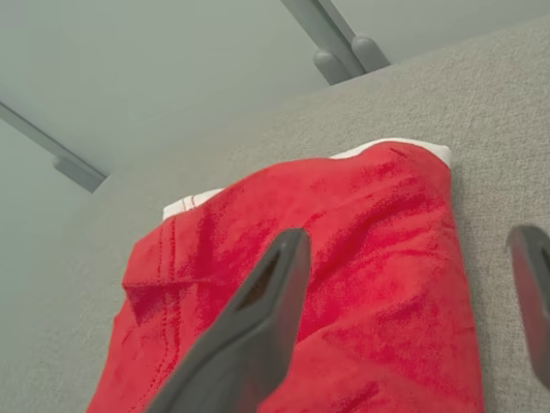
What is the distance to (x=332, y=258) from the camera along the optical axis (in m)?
0.187

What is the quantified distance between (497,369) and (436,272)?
38 mm

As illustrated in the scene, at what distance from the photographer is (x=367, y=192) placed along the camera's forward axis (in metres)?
0.194

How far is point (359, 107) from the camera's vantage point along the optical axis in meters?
0.308

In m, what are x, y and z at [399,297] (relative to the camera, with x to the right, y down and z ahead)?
(0.040, 0.029, 0.160)

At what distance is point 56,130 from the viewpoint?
48.50 inches

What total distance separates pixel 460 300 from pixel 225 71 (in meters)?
0.742

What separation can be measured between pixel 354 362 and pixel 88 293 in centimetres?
30.3

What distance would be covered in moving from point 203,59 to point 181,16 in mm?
81

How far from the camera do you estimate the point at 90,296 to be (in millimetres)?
403

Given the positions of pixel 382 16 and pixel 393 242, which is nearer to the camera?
pixel 393 242

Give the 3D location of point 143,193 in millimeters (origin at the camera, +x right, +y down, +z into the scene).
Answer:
(-106, -11, 459)

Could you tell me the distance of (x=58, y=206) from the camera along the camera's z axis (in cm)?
129.5

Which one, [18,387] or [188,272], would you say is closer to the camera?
[188,272]

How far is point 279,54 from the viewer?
2.523 feet

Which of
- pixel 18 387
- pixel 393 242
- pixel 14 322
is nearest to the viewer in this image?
pixel 393 242

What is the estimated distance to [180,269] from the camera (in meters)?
0.216

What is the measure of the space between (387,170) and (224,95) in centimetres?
73.9

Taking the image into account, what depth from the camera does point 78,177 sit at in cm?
131.2

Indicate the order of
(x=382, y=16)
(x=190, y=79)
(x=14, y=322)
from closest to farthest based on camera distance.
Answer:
(x=14, y=322) < (x=382, y=16) < (x=190, y=79)

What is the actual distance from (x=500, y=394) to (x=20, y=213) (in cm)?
125.4

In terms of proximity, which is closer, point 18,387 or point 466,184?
point 466,184

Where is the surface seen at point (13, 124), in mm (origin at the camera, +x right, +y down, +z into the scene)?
(-547, -176, 1230)
